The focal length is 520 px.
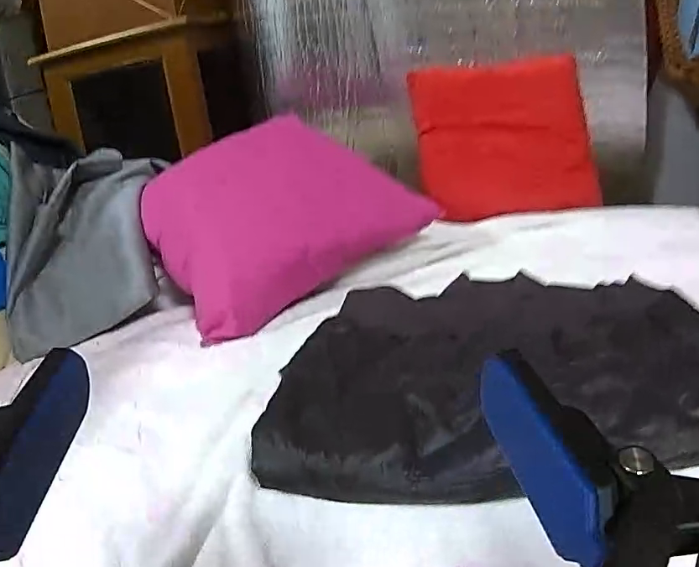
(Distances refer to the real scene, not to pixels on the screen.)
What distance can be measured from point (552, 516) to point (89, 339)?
0.77 metres

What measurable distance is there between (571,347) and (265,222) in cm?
44.9

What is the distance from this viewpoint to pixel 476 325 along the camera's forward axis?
1.951 feet

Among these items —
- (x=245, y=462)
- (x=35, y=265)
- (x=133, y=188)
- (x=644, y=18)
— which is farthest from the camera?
(x=644, y=18)

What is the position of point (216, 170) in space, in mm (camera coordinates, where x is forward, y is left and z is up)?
(794, 212, 180)

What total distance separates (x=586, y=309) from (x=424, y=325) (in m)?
0.21

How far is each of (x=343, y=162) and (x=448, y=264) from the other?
235mm

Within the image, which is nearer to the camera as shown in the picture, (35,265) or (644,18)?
(35,265)

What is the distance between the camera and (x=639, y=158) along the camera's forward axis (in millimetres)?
1118

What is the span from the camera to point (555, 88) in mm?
1034

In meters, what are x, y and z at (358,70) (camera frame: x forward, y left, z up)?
(1.157, -0.030, 0.506)

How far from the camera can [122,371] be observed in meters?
0.65

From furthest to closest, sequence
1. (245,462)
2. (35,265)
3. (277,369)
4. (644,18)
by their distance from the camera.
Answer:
(644,18) → (35,265) → (277,369) → (245,462)

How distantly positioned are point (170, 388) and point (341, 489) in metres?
0.28

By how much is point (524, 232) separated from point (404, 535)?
0.61 metres

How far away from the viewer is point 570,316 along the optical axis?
0.59m

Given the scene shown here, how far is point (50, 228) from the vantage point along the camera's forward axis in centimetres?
74.8

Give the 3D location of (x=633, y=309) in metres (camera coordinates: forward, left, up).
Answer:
(0.552, -0.342, -0.042)

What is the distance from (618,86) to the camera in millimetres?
1053

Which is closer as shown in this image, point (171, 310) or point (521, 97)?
point (171, 310)

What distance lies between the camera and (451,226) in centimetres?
91.8

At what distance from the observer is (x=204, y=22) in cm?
102.2
